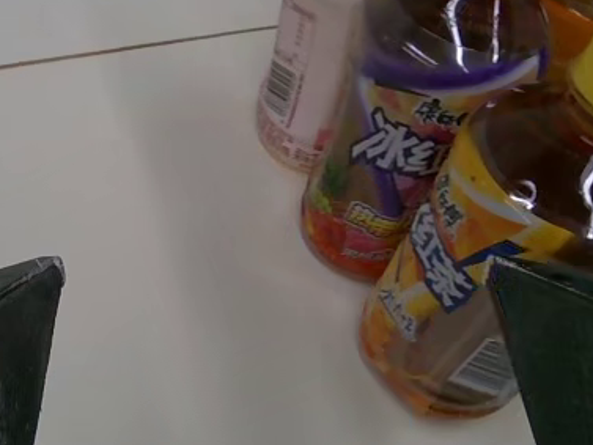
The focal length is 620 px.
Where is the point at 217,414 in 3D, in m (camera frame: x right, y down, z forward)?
(-0.030, 0.072, 0.231)

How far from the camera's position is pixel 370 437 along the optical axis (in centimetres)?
23.8

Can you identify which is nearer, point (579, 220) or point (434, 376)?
point (579, 220)

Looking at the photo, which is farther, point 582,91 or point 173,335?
point 173,335

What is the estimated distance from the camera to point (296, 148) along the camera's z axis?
0.944 feet

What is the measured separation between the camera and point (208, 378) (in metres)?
0.239

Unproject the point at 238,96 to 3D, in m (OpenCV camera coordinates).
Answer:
(-0.032, -0.068, 0.333)

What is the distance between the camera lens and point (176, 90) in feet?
1.077

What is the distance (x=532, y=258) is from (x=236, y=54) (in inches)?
9.55

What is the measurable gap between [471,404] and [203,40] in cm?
24.5

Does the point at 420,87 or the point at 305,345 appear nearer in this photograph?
the point at 420,87

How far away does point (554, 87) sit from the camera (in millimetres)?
158

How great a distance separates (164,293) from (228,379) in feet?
0.151

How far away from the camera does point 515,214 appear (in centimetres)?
15.1

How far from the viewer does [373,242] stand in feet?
0.792

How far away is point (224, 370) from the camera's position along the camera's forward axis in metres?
0.242

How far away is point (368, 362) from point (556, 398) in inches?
6.50

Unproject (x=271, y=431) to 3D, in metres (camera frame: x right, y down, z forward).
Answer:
(-0.010, 0.078, 0.231)

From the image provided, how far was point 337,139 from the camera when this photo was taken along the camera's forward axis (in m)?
0.227

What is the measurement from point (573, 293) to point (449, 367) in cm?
12.9

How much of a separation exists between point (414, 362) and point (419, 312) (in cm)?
2.4
